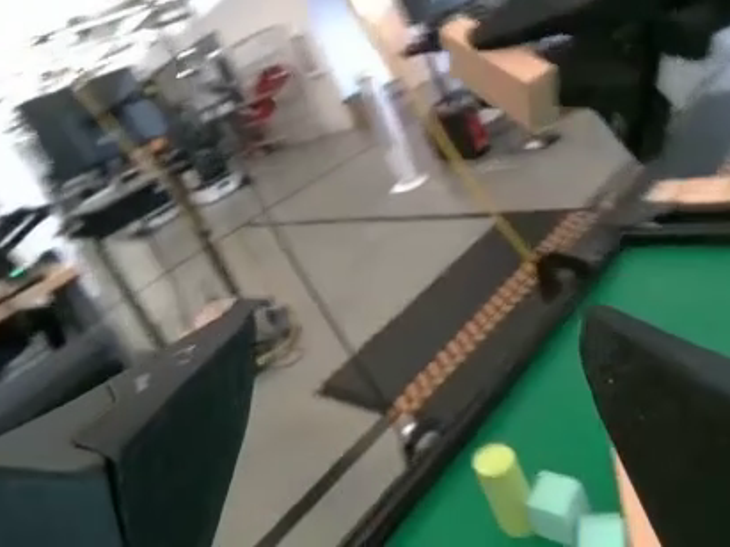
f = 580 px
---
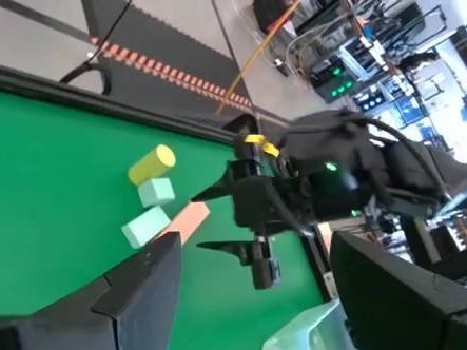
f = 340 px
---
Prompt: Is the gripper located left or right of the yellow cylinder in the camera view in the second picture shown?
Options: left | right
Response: right

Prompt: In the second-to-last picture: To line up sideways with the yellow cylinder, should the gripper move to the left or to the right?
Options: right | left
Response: right

